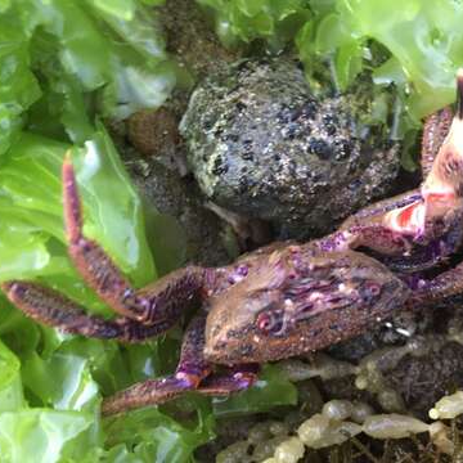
the speckled rock depth from viewpoint = 27.2 cm
approx. length of the speckled rock = 4.2 cm
